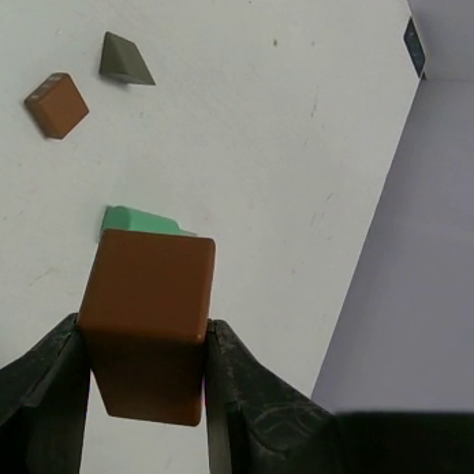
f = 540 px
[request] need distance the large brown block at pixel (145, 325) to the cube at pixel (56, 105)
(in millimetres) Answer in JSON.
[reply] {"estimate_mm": 243}
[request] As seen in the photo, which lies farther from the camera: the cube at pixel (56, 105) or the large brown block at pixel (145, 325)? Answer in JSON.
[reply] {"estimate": "cube"}
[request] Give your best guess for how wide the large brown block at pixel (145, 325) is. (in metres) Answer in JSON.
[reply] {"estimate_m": 0.030}
